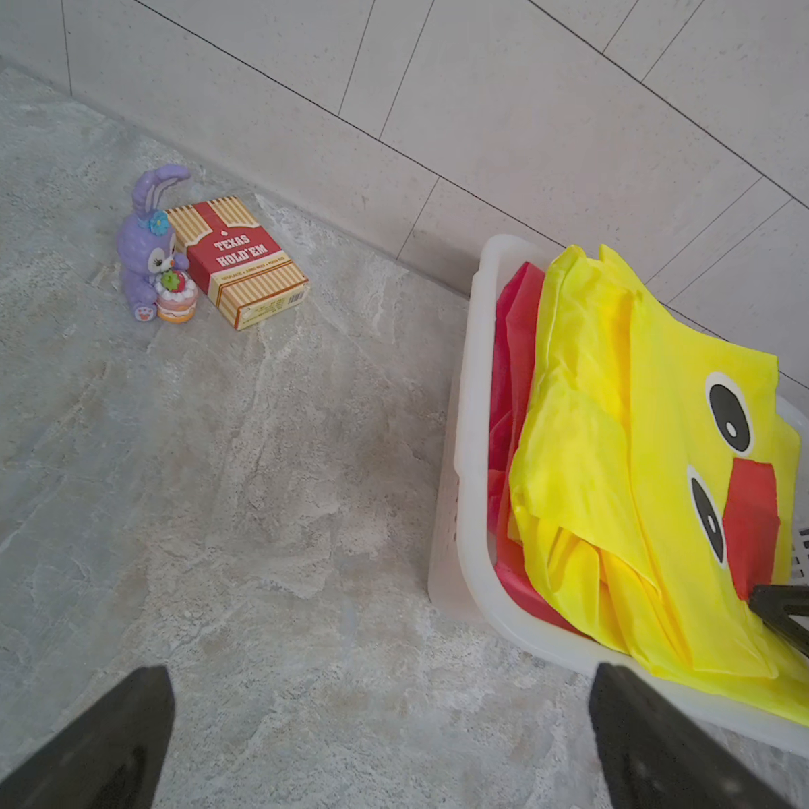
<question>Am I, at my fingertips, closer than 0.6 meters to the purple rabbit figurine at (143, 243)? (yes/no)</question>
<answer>Yes</answer>
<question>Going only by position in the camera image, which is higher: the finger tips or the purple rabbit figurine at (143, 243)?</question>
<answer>The purple rabbit figurine at (143, 243)</answer>
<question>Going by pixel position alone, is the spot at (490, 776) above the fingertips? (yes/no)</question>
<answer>No</answer>
